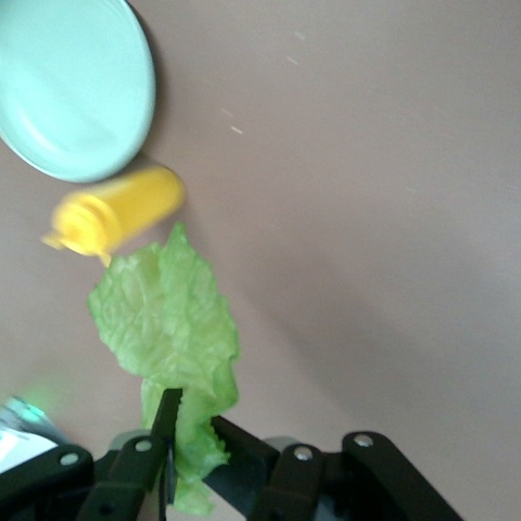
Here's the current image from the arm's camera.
<question>What does the yellow squeeze bottle near (94, 219) measure across?</question>
<answer>about 0.048 meters</answer>
<question>Which is at less depth: the mint green plate near (63, 73) or the yellow squeeze bottle near (94, 219)?</question>
<answer>the yellow squeeze bottle</answer>
<question>how far between the yellow squeeze bottle near (94, 219) and the lettuce leaf near (160, 314)</question>
<answer>about 0.178 meters</answer>
